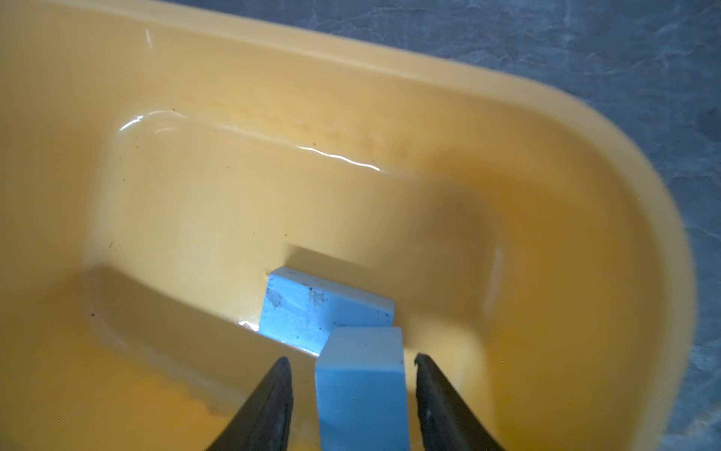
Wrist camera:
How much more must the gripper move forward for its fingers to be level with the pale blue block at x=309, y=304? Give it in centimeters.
2.5
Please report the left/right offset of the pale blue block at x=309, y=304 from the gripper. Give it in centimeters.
left 2.1
